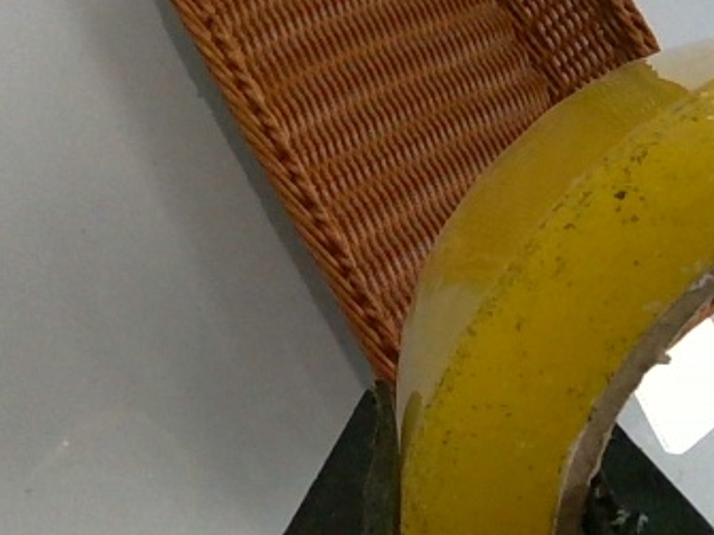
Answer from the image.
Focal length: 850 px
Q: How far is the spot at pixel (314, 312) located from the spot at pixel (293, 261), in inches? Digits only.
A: 1.0
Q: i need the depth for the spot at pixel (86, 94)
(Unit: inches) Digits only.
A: 15.5
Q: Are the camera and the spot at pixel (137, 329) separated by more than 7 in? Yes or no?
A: Yes.
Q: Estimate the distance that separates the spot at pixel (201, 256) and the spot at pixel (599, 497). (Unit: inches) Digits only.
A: 12.9
